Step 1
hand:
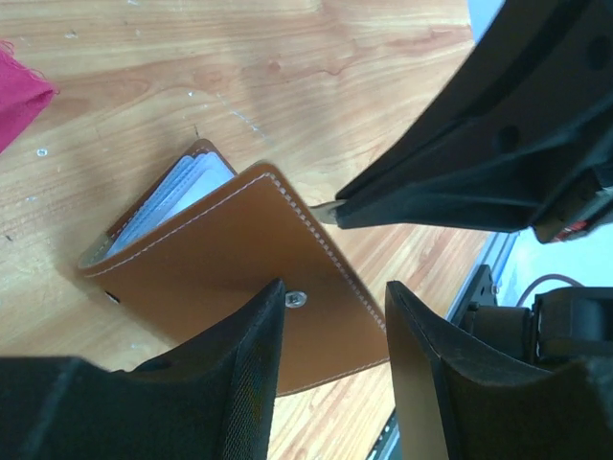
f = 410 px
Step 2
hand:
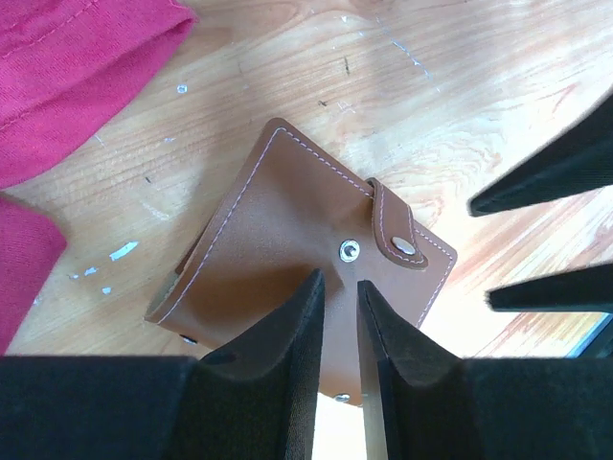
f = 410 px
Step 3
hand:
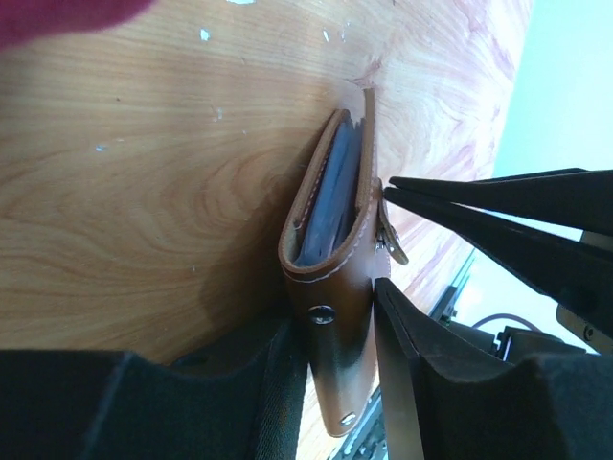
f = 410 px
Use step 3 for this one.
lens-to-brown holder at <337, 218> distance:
0.114 meters
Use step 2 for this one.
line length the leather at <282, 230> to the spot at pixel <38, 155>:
0.071 meters
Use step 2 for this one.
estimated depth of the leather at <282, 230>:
0.141 meters
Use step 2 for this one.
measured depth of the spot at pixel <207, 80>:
0.138 meters
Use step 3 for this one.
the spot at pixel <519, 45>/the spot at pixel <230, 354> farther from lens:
the spot at pixel <519, 45>
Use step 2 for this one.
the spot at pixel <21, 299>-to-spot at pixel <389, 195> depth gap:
0.047 meters
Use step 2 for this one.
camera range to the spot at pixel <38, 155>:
0.115 meters
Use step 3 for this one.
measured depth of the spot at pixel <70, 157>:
0.068 meters
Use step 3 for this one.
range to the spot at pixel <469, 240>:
0.128 meters
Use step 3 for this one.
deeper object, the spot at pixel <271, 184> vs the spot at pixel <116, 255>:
the spot at pixel <271, 184>
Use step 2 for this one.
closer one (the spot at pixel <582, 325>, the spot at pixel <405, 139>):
the spot at pixel <405, 139>
